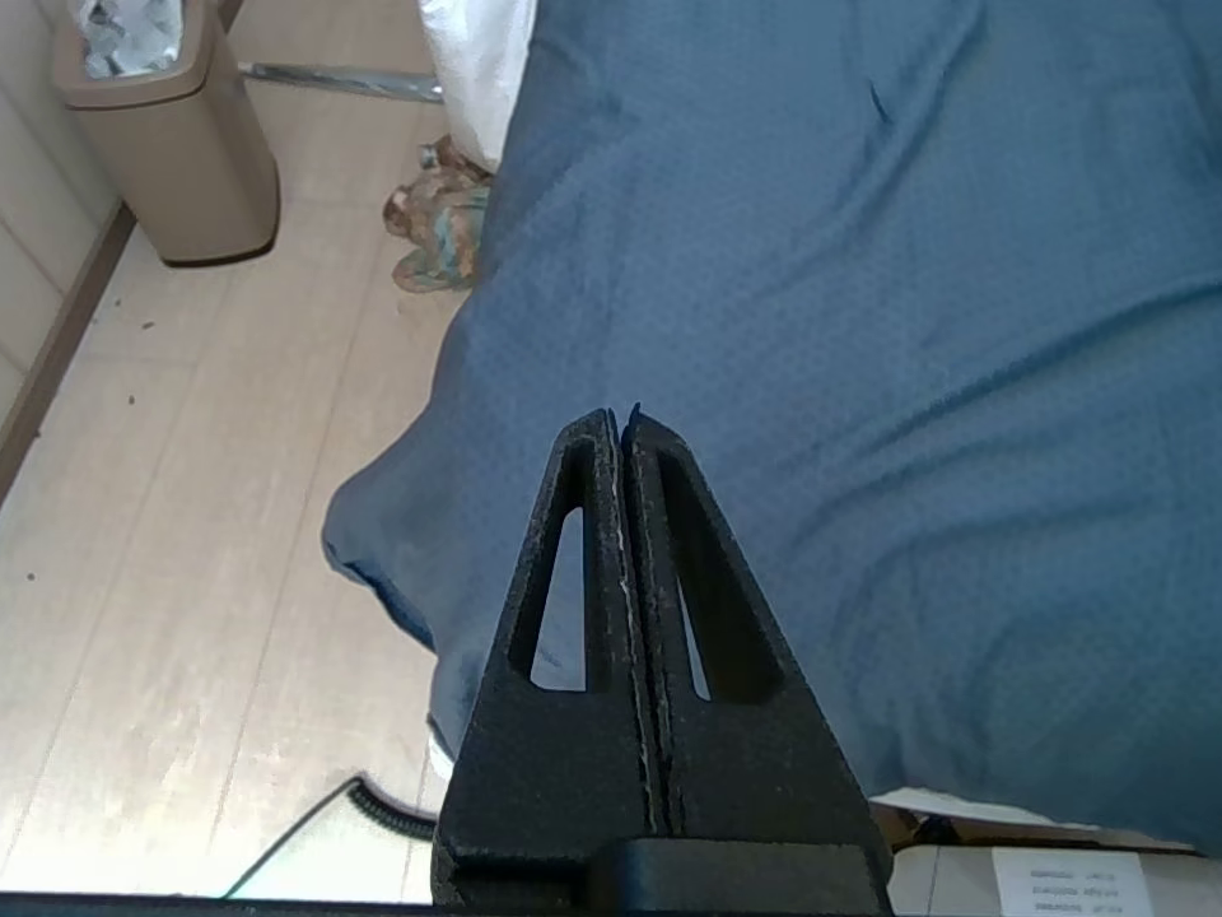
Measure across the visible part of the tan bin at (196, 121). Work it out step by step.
Actual span ≈ 21.8 cm
Opposite edges: (102, 158), (248, 102)
Span in pixels = sqrt((248 - 102)^2 + (158 - 102)^2) = 156 px
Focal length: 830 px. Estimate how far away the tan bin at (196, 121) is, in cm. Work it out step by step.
Depth = focal length * actual span / span in pixels = 830 * 21.8 / 156 = 116.0 cm
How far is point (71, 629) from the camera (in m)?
1.115
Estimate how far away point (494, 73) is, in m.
1.029
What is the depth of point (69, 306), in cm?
129.6
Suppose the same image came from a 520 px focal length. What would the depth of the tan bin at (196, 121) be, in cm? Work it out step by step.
Depth = focal length * actual span / span in pixels = 520 * 21.8 / 156 = 72.7 cm
